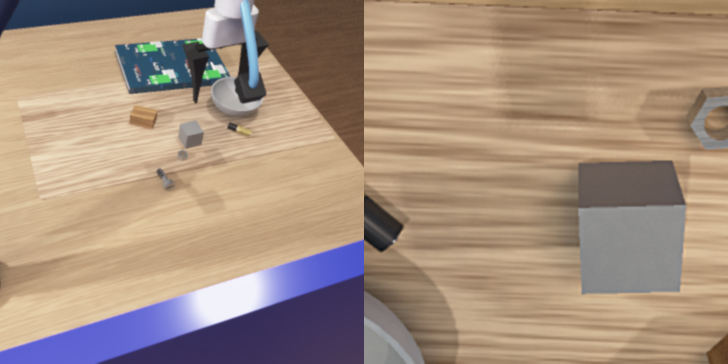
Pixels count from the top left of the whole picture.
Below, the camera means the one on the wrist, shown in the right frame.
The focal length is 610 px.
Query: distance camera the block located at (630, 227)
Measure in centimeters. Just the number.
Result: 20.6
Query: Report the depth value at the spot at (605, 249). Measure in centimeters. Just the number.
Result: 21.1
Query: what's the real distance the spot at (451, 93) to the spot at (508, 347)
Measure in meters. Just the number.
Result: 0.122
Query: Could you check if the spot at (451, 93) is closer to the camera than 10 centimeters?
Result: no
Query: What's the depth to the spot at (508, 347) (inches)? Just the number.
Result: 11.0
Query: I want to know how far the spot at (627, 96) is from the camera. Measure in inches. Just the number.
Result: 8.8
